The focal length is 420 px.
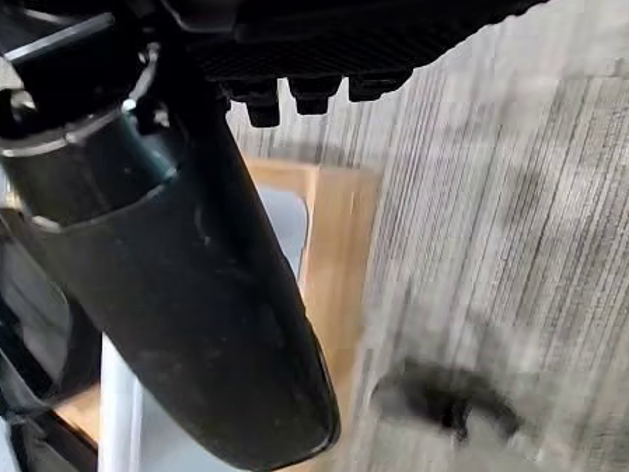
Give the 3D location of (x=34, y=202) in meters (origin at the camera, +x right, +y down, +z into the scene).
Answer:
(-0.045, -0.005, 0.064)

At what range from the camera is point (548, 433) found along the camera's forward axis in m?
0.609

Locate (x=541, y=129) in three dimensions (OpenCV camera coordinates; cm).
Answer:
(30.5, -14.6, 61.1)

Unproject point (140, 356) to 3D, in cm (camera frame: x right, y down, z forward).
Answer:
(-3.6, 2.5, 8.5)

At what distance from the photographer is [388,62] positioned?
0.255ft

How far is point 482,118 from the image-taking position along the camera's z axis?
64.7 centimetres

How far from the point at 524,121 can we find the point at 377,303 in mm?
350

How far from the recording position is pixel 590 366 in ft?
1.929

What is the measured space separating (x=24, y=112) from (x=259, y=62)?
39 millimetres

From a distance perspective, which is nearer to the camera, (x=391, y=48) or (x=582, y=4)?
(x=391, y=48)

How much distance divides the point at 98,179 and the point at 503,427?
2.296 ft

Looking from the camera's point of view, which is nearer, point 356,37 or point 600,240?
point 356,37

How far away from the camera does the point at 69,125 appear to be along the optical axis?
0.189 ft

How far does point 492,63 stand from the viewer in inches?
25.16

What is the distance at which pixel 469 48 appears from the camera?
0.655m

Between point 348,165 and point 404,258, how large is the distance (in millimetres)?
193

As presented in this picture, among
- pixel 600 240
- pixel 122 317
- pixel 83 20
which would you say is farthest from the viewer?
pixel 600 240

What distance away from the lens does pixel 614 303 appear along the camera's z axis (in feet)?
1.889

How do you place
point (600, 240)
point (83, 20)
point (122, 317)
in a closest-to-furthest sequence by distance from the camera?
point (83, 20) < point (122, 317) < point (600, 240)

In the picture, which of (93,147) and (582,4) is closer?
(93,147)

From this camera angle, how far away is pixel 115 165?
0.061 metres

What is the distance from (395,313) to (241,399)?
0.650 metres

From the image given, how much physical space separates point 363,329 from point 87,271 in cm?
70.8
